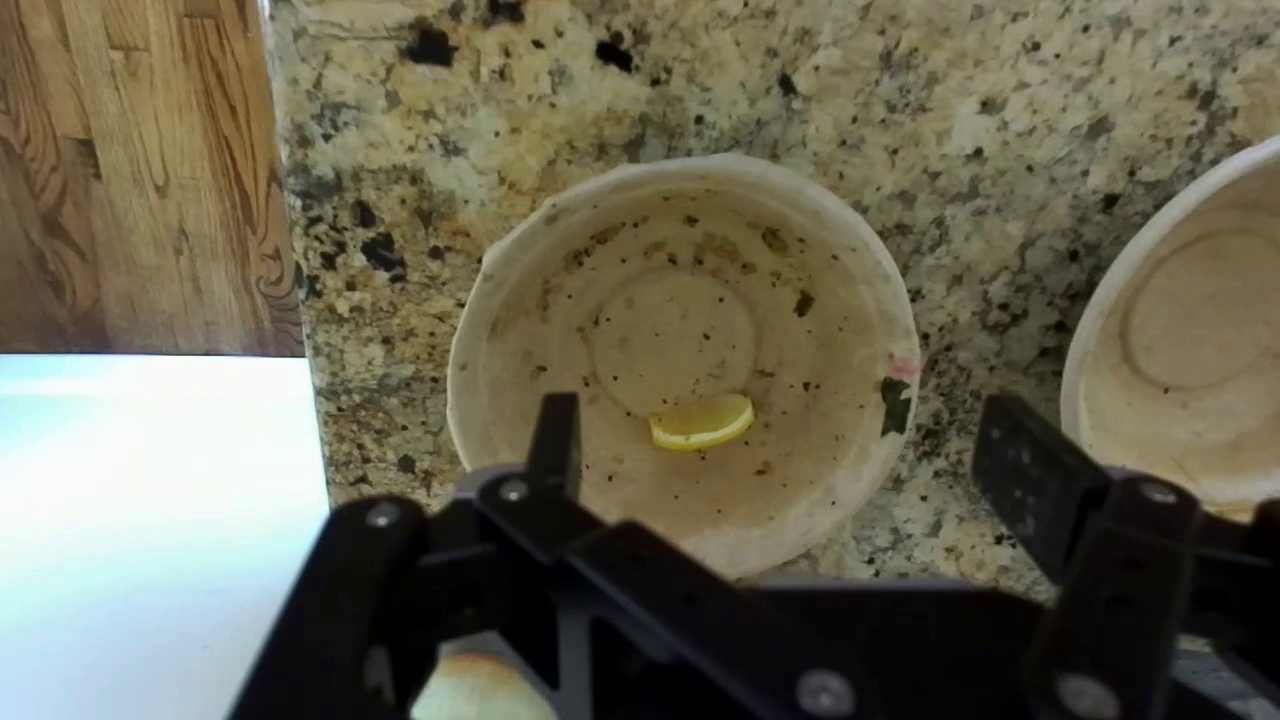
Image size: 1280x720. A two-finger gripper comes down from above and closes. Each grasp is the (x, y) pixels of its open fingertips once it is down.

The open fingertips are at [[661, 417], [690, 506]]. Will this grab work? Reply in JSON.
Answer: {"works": false, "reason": "blocked"}

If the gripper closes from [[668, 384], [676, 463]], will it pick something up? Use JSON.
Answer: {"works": true}

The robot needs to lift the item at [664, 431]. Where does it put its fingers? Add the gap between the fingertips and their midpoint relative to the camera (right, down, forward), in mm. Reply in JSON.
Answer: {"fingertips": [[689, 371], [716, 464]], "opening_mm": 57, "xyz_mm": [30, 30, 382]}

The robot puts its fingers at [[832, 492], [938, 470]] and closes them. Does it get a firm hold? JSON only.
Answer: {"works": false, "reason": "finger_hits_object"}

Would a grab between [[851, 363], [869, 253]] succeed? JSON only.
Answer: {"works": false, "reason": "too_narrow"}

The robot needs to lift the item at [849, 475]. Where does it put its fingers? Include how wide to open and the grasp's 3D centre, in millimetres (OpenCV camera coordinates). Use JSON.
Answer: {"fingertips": [[802, 324], [918, 296]], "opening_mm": 54, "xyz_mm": [100, -24, 339]}

